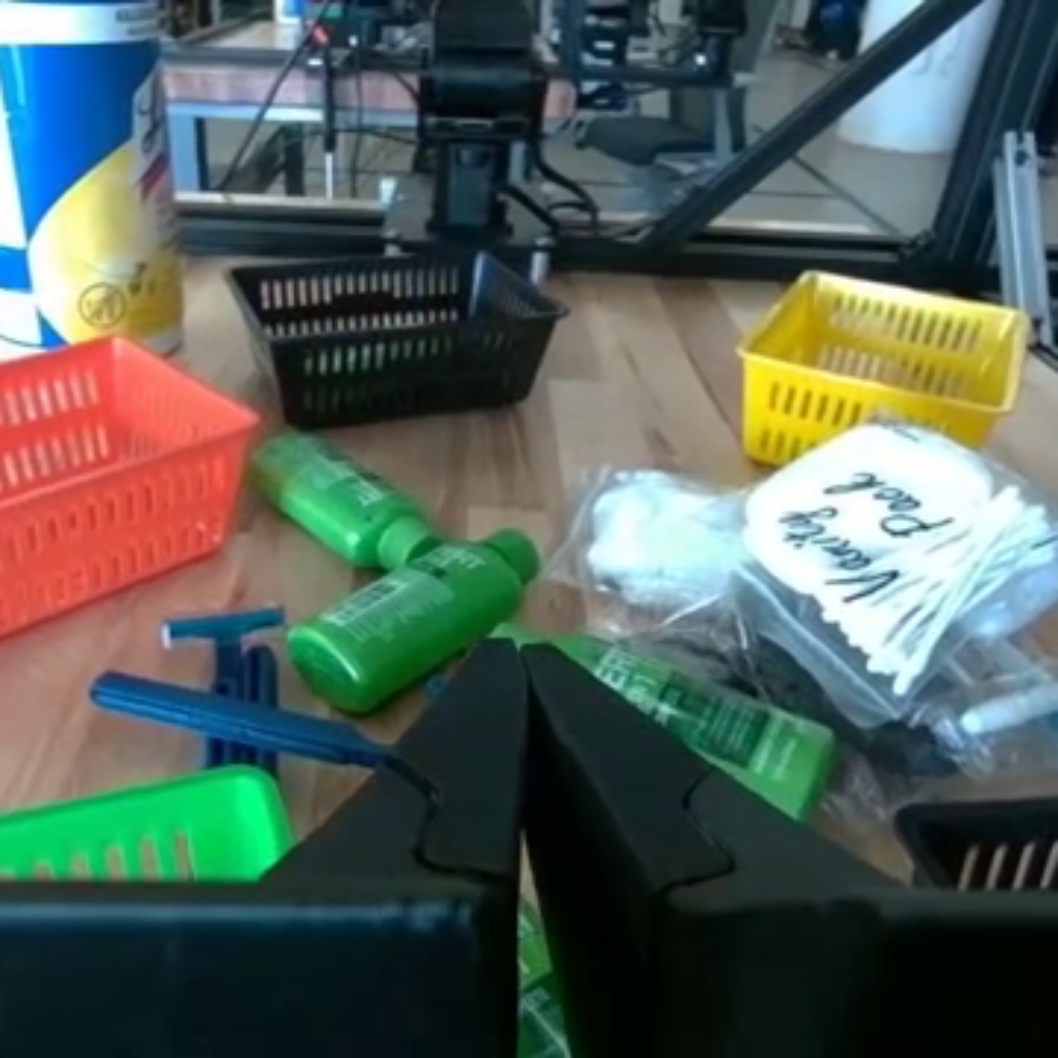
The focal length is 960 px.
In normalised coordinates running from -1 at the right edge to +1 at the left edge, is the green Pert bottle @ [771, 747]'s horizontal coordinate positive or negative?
negative
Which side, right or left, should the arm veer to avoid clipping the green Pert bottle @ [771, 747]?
left
